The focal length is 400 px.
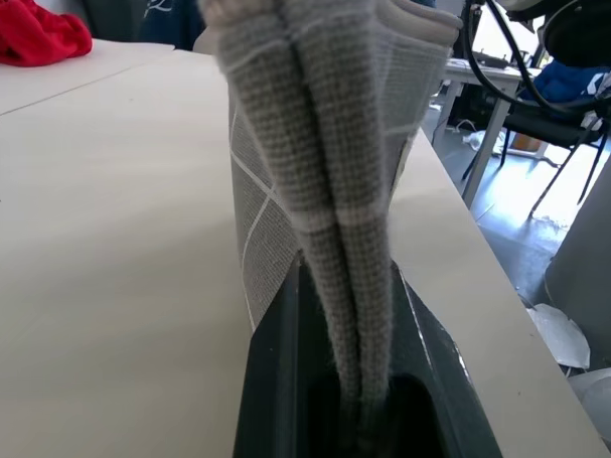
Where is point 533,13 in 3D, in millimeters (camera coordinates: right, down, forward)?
(146, -138, 250)

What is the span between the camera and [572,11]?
244 mm

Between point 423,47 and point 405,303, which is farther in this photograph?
point 423,47

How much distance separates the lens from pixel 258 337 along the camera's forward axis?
6.7cm

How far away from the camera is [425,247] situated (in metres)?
0.213

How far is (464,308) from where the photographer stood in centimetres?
17.4

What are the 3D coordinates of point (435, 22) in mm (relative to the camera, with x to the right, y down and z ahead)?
(34, -54, 103)

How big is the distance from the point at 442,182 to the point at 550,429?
0.629ft

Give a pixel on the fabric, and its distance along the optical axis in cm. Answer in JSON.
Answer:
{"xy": [328, 187], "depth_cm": 5.8}

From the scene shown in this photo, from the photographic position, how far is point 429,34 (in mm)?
103

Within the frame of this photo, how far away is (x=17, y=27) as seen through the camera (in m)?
0.453

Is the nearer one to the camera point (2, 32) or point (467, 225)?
point (467, 225)

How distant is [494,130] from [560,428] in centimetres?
141.4

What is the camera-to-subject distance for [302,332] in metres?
0.063

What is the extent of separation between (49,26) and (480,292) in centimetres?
59.7

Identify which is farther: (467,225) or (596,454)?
(467,225)

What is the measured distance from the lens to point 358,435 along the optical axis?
6.1cm
